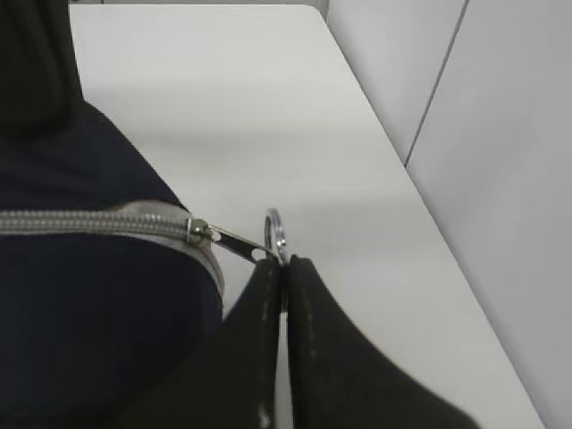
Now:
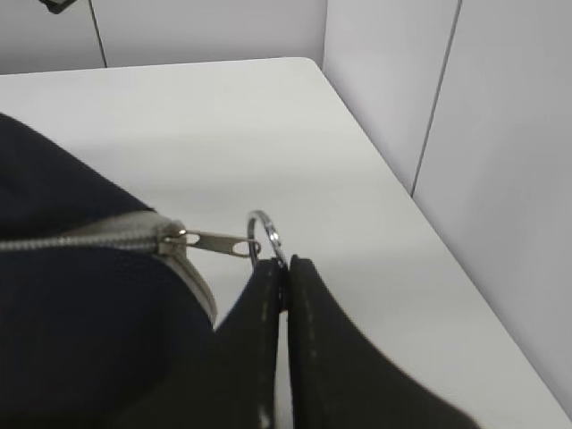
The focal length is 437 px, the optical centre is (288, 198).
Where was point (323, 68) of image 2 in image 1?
[326, 18]
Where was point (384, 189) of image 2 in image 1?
[379, 154]
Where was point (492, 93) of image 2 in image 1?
[496, 73]
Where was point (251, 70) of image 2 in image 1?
[252, 14]
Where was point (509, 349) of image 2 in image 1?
[480, 315]
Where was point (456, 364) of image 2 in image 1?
[431, 326]
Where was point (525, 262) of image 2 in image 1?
[505, 239]
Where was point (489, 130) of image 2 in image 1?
[488, 110]
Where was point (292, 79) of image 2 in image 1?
[294, 28]
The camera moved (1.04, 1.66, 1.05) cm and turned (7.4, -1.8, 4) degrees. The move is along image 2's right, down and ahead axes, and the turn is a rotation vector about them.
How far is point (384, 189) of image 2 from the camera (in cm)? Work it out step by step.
Same point in image 1: (379, 154)
Lens distortion: small
Corrected for the turn = (379, 154) rotated by (-7.4, 1.8, -4) degrees = (392, 204)
Shift in y = 204 - 189 = 15 px
Pixels from centre = 204 - 198 = 6 px
Depth = (focal length * move down - pixels from centre * move ahead) / shift = (437 * 1.66 - 6 * 1.05) / 15 = (725.42 - 6.3) / 15 = 719.12 / 15 = 47.9 cm
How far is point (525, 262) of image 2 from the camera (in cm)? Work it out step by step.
Same point in image 1: (505, 239)
Lens distortion: small
Corrected for the turn = (505, 239) rotated by (-7.4, 1.8, -4) degrees = (531, 282)
Shift in y = 282 - 262 = 20 px
Pixels from centre = 282 - 198 = 84 px
Depth = (focal length * move down - pixels from centre * move ahead) / shift = (437 * 1.66 - 84 * 1.05) / 20 = (725.42 - 88.2) / 20 = 637.22 / 20 = 31.9 cm
